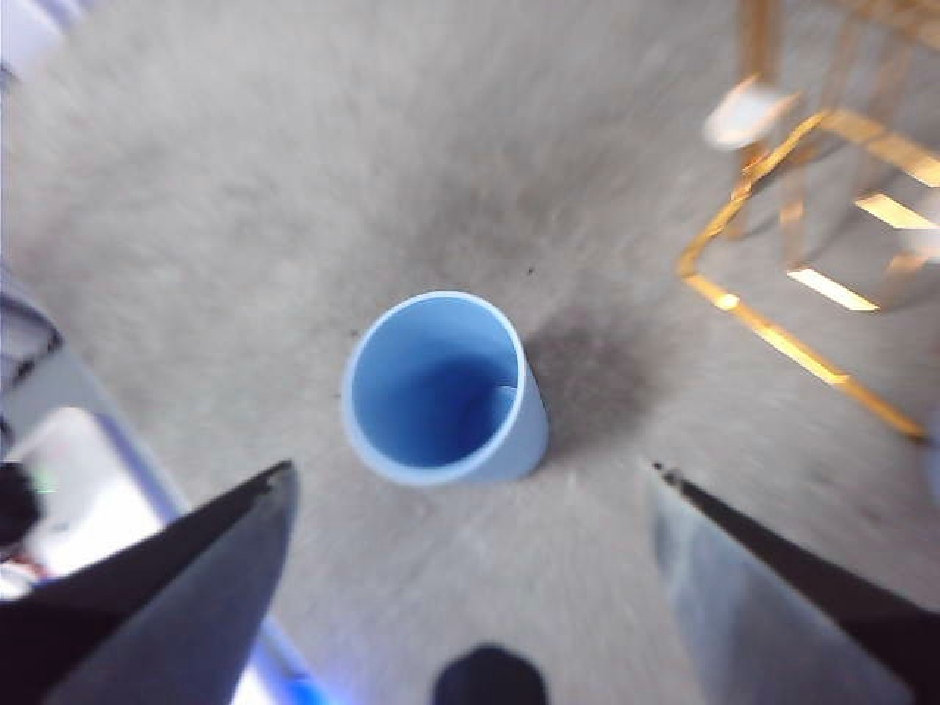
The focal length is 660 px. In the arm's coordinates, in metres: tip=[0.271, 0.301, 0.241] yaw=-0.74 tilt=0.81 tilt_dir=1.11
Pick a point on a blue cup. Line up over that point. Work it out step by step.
Blue cup: pixel (442, 400)
Where the gripper would land: (602, 568)
Gap right in the picture: about -0.080 m
Gap up in the picture: about 0.087 m
Picture right, in the arm's axes = (cos(yaw), sin(yaw)) = (cos(-0.74), sin(-0.74)) = (0.738, -0.674)
Picture up, in the arm's axes = (-sin(yaw), cos(yaw)) = (0.674, 0.738)
Move = gap right * picture right + gap up * picture up = -0.080 * (0.738, -0.674) + 0.087 * (0.674, 0.738) = (0.000, 0.118) m
New position = tip + move = (0.271, 0.301) + (0.000, 0.118) = (0.271, 0.419) m
Distance to move = sqrt(0.000^2 + 0.118^2) = 0.118 m
Lined up before the move (within 0.02 m)? 0.118 >= 0.02, so no
